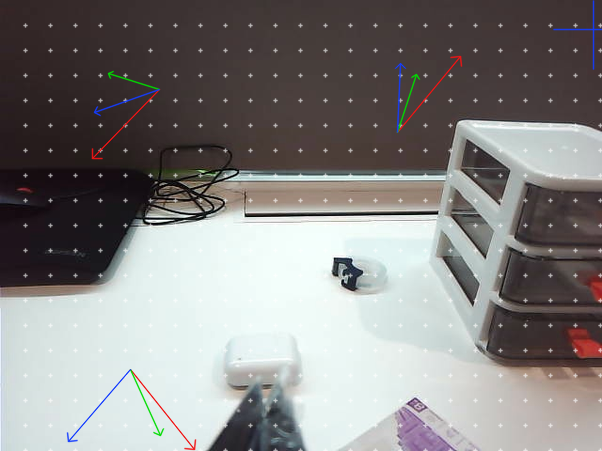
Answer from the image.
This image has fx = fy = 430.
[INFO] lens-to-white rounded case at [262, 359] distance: 30.3 centimetres
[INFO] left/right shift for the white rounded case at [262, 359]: left: 2.6 centimetres
